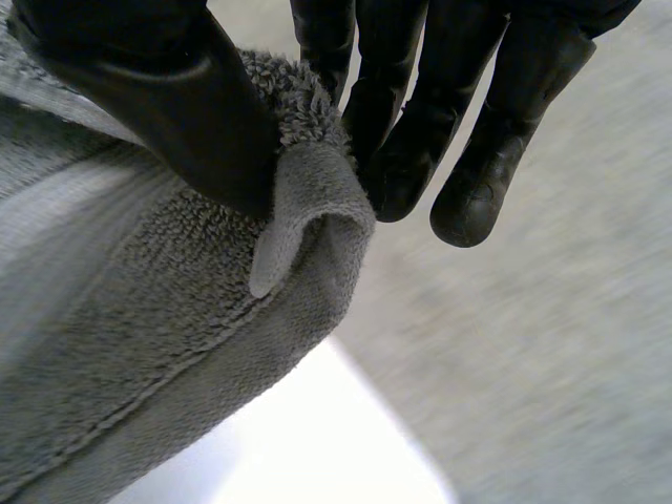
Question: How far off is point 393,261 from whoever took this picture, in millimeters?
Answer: 587mm.

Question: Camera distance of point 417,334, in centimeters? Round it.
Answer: Roughly 59cm.

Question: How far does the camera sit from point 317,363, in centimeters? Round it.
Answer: Point 317,363 sits about 58cm away.

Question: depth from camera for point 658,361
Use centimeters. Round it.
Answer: I'd say 50cm.

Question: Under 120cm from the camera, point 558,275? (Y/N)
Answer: Y

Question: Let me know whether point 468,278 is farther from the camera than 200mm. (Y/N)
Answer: Y

